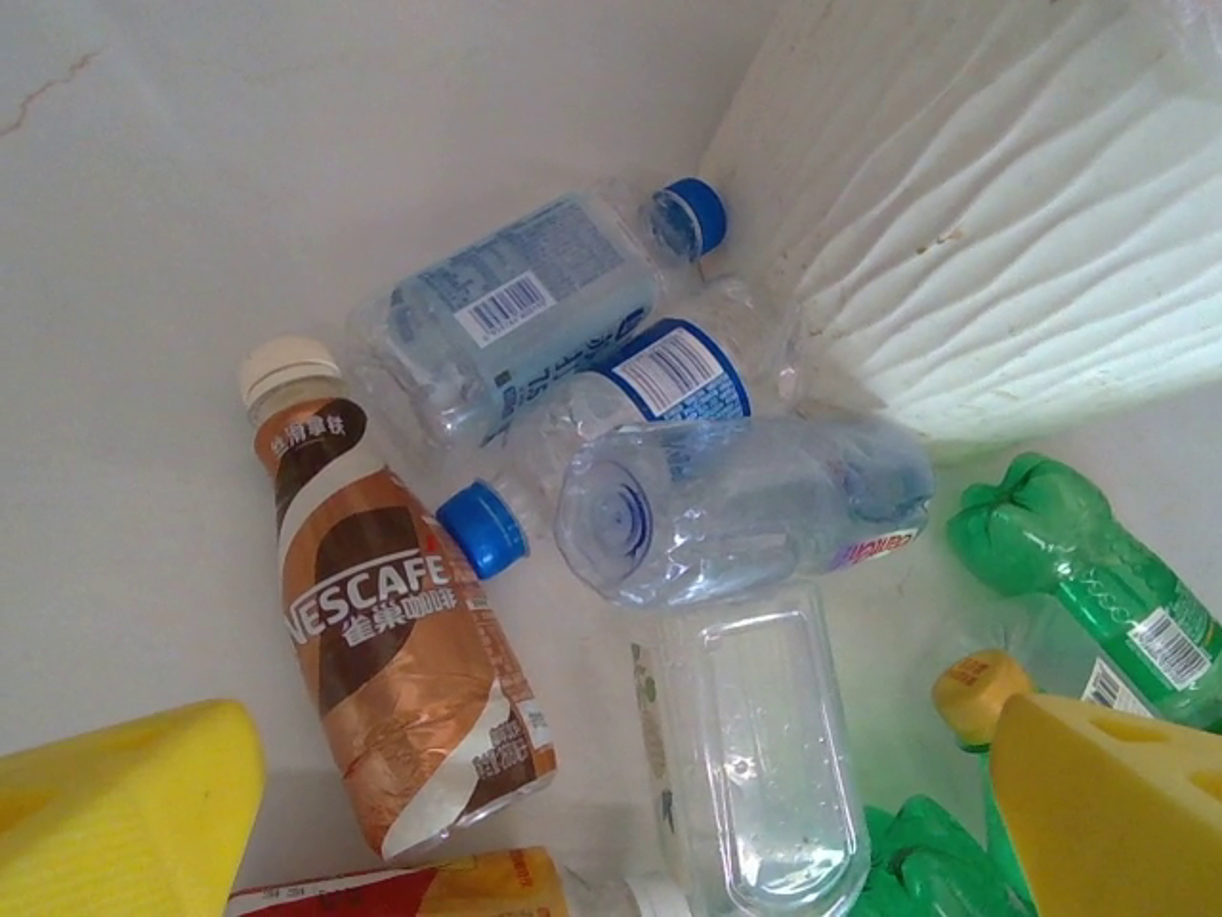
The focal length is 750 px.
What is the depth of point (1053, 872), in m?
0.082
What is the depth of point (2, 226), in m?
0.262
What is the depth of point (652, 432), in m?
0.221
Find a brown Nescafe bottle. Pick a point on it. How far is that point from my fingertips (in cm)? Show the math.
Where the fingertips would meet: pixel (624, 737), depth: about 9.4 cm
Brown Nescafe bottle: pixel (392, 631), depth: about 20.7 cm
Forward = object depth - fingertip depth = 20.7 - 9.4 = 11.3 cm
Right of the fingertips: about -6.2 cm
Down from the fingertips: about 1.3 cm
Straight-line distance = sqrt(forward^2 + right^2 + down^2) = sqrt(11.3^2 + (-6.2)^2 + 1.3^2) = 13.0 cm
